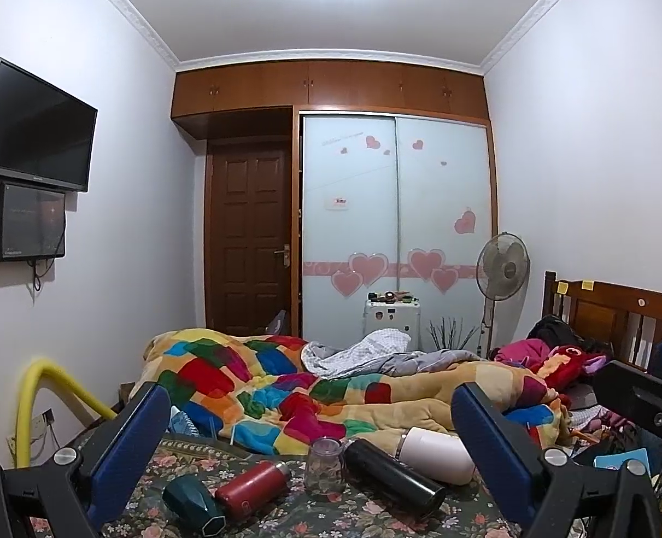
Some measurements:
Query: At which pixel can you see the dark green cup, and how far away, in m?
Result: (193, 503), 0.4 metres
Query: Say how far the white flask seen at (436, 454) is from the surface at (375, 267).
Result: 2.0 metres
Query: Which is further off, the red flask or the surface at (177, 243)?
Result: The surface at (177, 243)
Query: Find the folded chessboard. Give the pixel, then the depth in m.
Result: Not in the image
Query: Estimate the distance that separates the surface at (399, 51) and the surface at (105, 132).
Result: 2.2 metres
